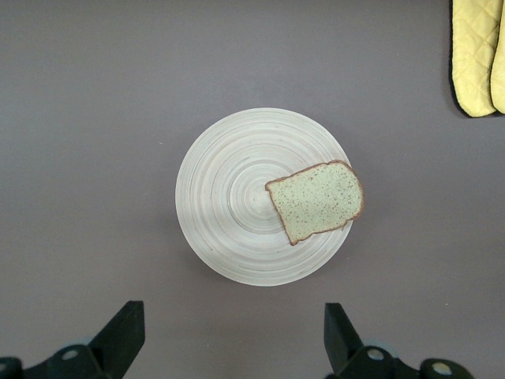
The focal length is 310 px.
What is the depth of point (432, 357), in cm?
58.4
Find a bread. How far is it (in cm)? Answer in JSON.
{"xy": [316, 200], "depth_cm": 49.9}
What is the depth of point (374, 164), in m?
0.534
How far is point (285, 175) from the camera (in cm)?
52.7
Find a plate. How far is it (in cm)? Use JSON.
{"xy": [230, 223], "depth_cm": 53.8}
